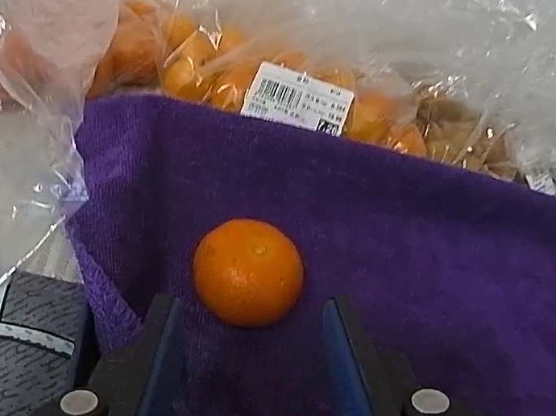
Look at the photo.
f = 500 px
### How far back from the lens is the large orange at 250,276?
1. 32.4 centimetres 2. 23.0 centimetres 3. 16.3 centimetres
3

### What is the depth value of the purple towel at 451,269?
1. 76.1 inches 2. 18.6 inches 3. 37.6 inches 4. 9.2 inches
4

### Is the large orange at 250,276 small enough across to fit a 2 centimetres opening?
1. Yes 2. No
2

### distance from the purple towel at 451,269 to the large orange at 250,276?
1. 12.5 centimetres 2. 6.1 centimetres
1

